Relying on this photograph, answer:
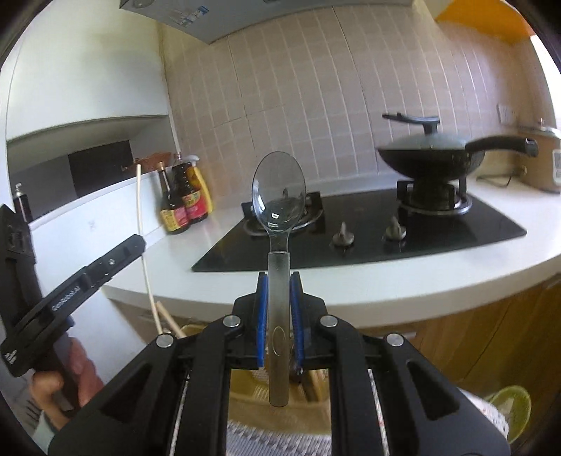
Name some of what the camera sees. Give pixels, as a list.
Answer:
- woven bamboo utensil holder (245,389)
- steel spoon (279,196)
- pale wooden chopstick (139,199)
- upright spoon (279,246)

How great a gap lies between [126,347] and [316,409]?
70.8 centimetres

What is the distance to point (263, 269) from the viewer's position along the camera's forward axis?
38.1 centimetres

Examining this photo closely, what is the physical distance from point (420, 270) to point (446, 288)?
0.056 meters

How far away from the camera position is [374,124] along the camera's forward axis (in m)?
0.666

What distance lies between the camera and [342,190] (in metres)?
0.755

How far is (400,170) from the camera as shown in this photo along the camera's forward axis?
17.59 inches

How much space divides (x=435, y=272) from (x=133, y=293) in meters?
0.602

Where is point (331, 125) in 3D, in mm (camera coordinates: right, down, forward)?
(188, -377, 709)

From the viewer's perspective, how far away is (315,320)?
82 millimetres

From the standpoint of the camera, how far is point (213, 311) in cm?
32.9

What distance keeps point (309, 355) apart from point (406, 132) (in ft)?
2.738

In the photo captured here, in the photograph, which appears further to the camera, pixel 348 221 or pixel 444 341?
pixel 348 221

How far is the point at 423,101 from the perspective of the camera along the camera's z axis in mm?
567

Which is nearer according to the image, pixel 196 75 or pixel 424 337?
pixel 424 337

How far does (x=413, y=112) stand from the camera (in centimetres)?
59.9

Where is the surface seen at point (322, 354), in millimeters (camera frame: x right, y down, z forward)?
(15, 45, 67)

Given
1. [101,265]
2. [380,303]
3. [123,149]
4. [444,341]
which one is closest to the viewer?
[101,265]
